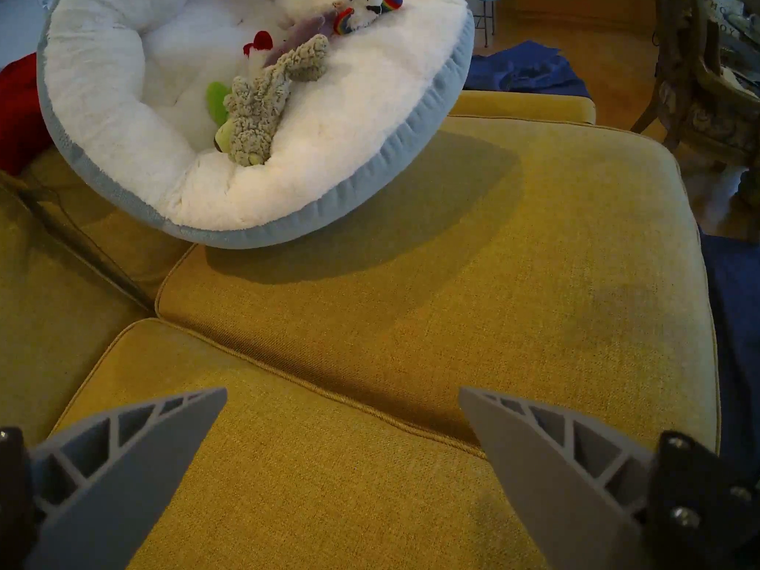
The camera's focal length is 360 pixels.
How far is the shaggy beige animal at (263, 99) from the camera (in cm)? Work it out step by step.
Actual span ≈ 12.3 cm
Edges: (228, 154), (298, 46)
Span in pixels = √((298 − 228)² + (154 − 46)²) = 129 px
Depth = focal length × actual span ÷ span in pixels = 360 × 12.3 ÷ 129 = 34.3 cm
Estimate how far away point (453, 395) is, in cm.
32.3
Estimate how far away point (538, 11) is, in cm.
304.9
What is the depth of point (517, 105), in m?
0.686
